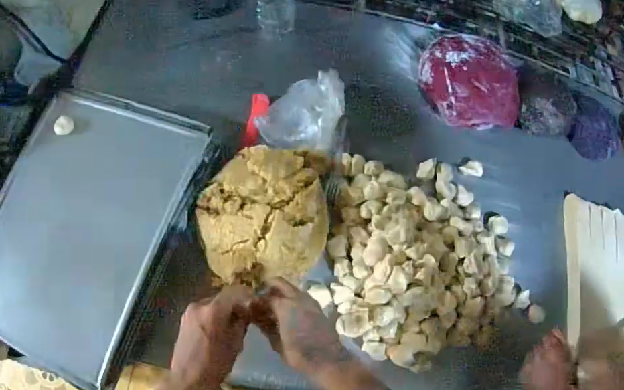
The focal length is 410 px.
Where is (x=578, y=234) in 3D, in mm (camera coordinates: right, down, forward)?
(532, 60, 693)

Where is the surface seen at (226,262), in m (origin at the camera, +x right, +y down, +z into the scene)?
(-0.129, 0.101, 0.603)

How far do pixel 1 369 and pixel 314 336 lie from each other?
1393 millimetres

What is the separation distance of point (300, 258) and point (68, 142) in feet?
1.476

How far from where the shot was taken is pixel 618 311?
637 millimetres

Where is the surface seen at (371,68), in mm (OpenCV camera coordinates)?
(121, -254, 791)

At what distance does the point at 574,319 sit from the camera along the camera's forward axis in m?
0.640

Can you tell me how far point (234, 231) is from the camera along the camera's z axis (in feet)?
1.981

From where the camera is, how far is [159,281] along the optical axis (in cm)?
63.6

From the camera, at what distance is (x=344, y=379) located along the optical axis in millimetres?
434

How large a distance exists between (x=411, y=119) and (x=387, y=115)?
0.156ft

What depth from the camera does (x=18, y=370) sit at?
3.687 feet

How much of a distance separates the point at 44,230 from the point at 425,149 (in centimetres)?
70.1

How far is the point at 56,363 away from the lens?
52.0cm

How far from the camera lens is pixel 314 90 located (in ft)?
2.486

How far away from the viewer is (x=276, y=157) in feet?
2.094

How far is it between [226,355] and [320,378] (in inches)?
4.46
